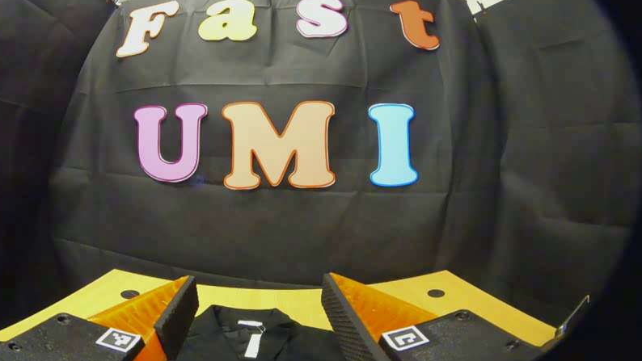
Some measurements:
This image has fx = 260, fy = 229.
Please give distance of the spot at (x=282, y=54) from the spot at (x=286, y=132). (Unit: centimeters) Roughly is fine. 29
Give me the range from the camera to the spot at (x=69, y=54). (Unit: centimeters) Roughly is fine. 47
From the spot at (x=69, y=54), how far is the spot at (x=221, y=270) (centimeters)? Roughly is fine. 109
